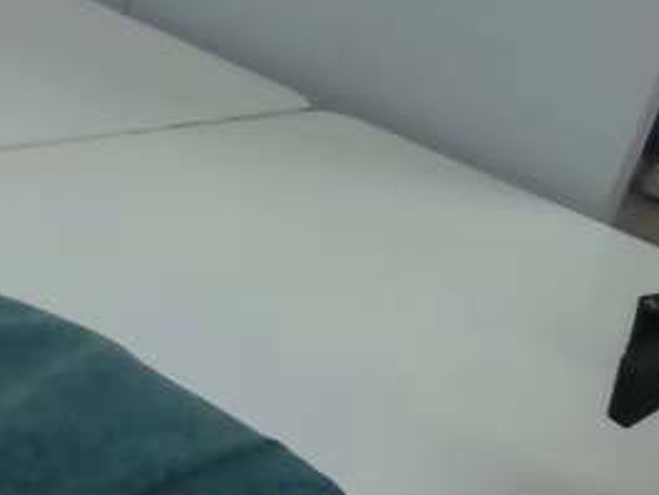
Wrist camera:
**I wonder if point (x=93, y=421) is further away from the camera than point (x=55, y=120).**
No

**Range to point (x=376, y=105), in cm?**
Roughly 101.7 centimeters

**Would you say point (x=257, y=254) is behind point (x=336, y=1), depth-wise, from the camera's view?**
No

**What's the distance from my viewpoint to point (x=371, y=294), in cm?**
Roughly 68.7 centimeters

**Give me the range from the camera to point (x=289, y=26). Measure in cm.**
Roughly 103.7 centimeters

